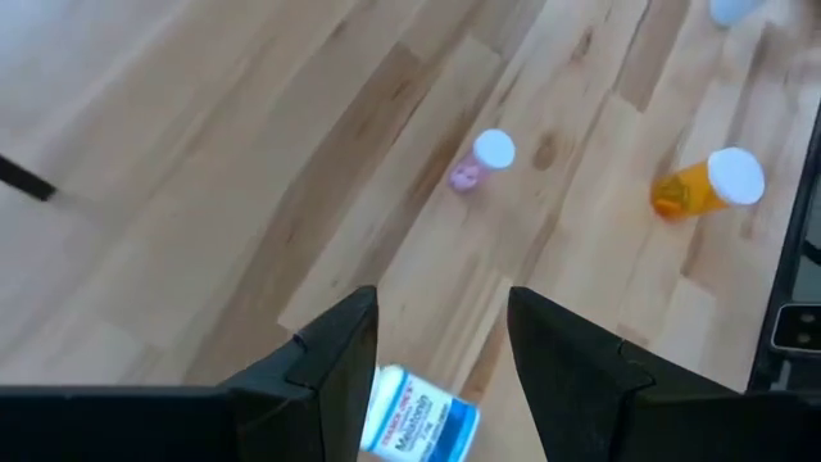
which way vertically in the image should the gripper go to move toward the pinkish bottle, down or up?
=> up
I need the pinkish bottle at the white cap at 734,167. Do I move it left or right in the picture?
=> right
